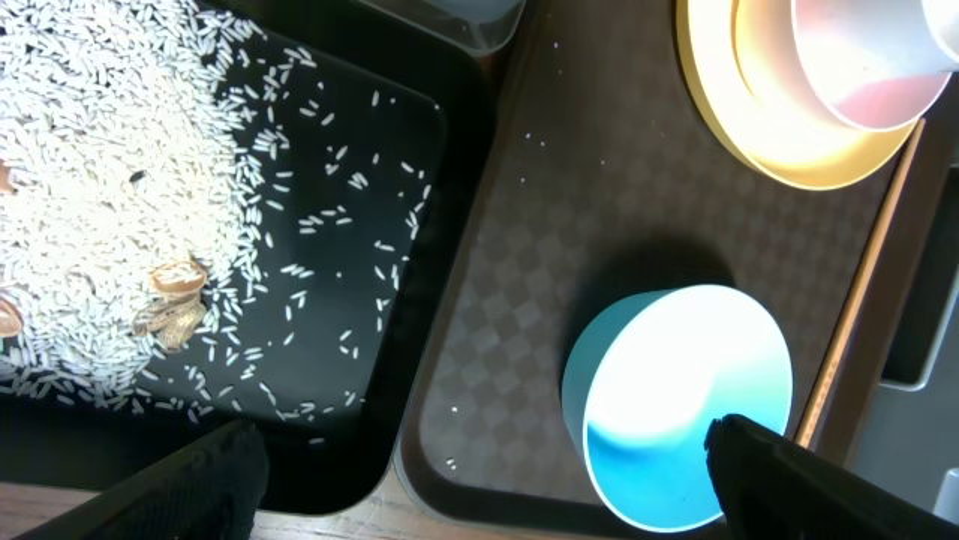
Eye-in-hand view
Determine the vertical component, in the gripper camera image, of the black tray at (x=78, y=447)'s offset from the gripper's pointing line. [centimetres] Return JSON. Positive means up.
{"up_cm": -6.9}
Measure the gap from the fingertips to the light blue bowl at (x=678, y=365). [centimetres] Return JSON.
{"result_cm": 20.9}
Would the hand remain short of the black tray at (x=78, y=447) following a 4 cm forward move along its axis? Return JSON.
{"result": true}
